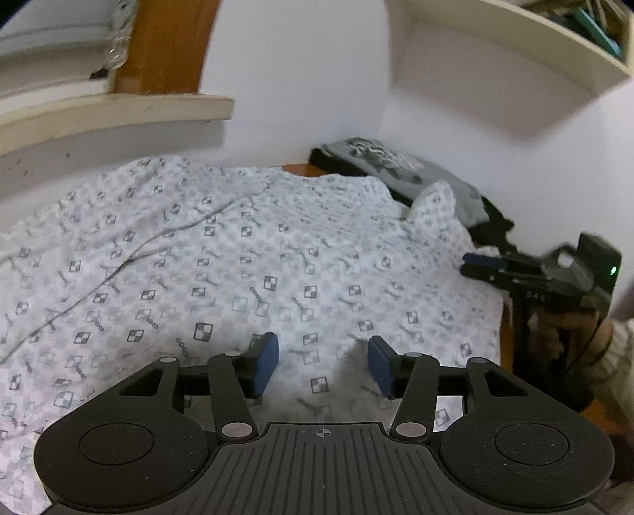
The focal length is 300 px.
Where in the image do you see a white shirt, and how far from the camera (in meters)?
(246, 253), 0.217 meters

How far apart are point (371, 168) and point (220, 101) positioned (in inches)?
12.09

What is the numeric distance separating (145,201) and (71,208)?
0.07 metres

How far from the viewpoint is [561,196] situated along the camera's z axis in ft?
1.83

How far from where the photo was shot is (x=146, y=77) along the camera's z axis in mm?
215

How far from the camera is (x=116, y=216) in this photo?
7.98 inches

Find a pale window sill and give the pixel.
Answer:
(115, 115)

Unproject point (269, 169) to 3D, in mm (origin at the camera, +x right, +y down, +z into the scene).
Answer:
(-79, -144, 421)

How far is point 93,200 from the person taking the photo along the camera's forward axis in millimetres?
206

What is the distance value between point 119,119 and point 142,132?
6.2 cm

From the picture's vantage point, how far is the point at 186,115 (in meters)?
0.26

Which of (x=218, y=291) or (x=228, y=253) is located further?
(x=228, y=253)

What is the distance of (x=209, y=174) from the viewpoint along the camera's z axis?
310 mm

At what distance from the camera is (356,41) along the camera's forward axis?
0.46 metres

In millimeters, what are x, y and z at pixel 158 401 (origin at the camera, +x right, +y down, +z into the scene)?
(-44, 36, 64)

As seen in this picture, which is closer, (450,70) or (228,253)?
(228,253)

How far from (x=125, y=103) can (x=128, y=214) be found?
0.10 metres

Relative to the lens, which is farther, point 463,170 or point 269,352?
point 463,170

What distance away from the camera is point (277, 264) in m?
0.22
